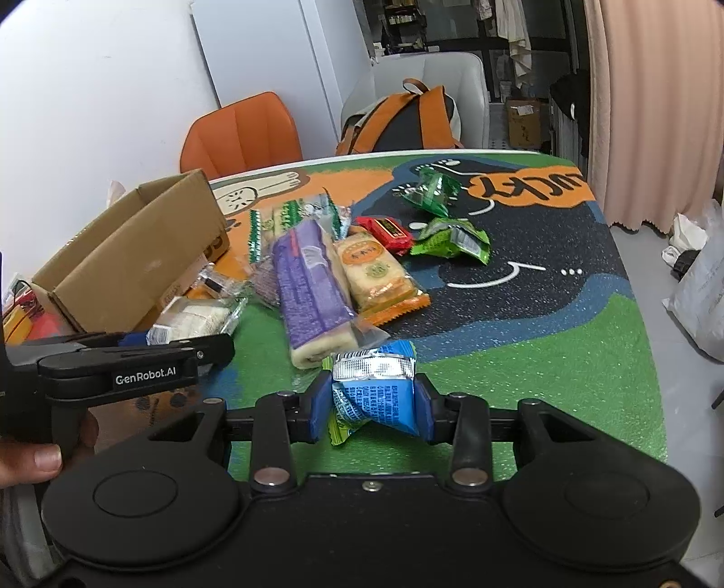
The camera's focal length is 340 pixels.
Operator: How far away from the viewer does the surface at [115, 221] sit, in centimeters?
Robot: 33.6 centimeters
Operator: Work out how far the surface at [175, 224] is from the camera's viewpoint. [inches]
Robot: 11.1 inches
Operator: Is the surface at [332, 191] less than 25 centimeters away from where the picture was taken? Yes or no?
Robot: no
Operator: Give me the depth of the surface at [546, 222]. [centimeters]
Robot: 27.6 centimeters
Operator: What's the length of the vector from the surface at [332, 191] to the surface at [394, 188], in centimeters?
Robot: 8.6 centimeters
